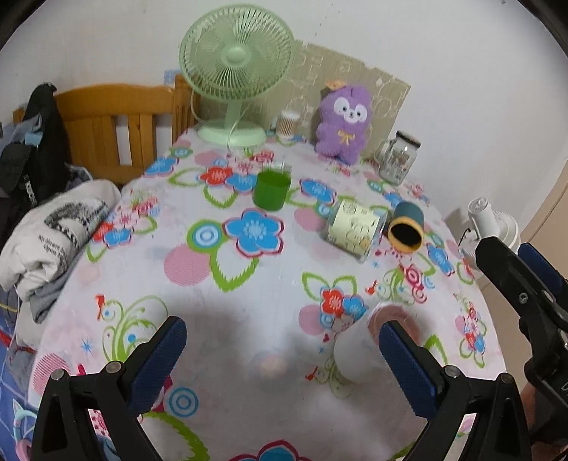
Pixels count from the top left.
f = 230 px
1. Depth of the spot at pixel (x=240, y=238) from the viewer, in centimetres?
It's 30.3 centimetres away.
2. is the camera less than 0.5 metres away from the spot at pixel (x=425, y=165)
no
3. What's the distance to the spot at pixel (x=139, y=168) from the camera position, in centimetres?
Its depth is about 66.9 centimetres.
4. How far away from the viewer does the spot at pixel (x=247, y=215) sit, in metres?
Around 0.339 metres.
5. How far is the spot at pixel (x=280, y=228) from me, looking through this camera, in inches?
It's about 13.2 inches away.
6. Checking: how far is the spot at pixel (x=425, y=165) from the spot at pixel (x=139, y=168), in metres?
approx 0.989 metres
